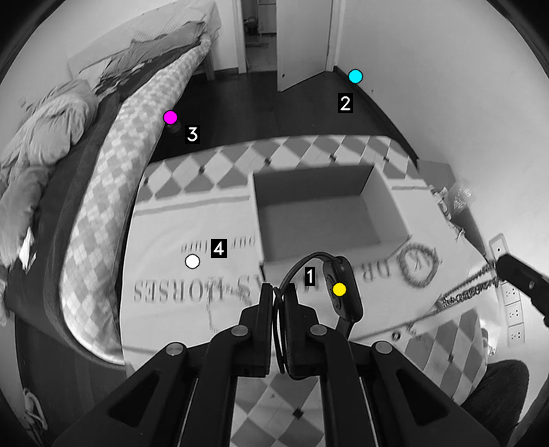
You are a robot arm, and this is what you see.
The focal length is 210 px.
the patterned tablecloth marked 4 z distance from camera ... 11 inches
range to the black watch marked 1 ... 4 inches
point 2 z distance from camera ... 53 inches
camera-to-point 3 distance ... 50 inches
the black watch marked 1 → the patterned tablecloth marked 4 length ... 9 inches
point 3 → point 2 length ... 61 inches
